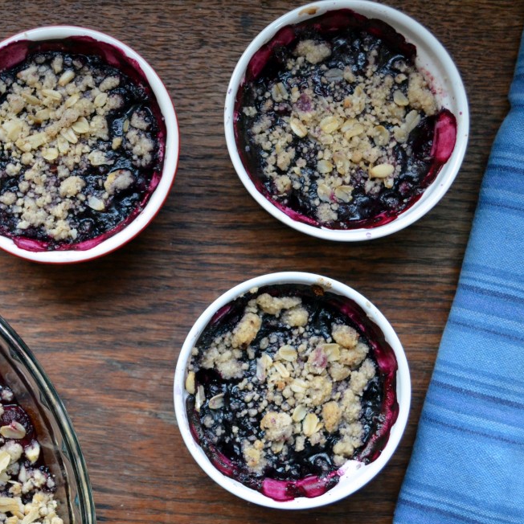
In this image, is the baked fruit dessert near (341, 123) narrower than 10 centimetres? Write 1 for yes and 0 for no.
1
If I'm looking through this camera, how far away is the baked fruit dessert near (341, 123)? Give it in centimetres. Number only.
43.7
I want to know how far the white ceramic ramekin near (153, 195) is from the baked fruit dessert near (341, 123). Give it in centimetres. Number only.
7.8
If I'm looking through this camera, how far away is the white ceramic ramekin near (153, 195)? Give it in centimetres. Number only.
43.0
